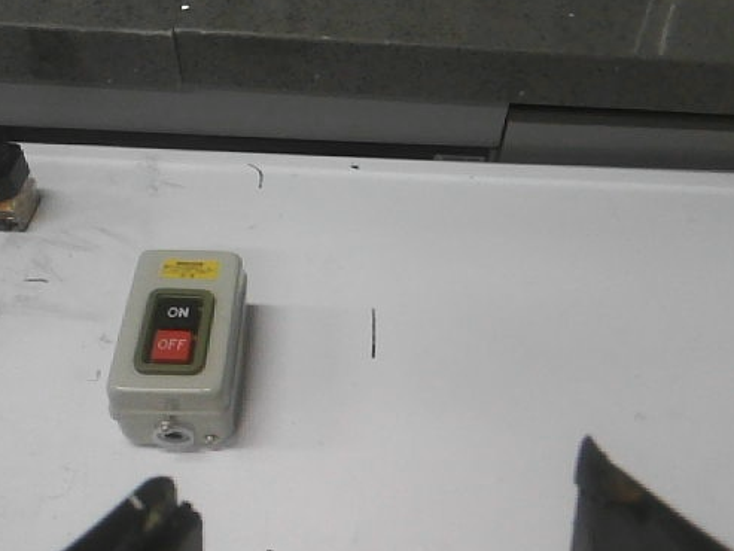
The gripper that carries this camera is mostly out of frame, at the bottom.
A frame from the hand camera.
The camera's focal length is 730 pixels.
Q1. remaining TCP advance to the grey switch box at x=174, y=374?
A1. 21.7 cm in the pointing direction.

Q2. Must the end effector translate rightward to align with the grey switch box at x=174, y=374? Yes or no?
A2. no

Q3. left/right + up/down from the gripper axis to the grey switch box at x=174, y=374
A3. You'd move 9.6 cm left and 7.3 cm down.

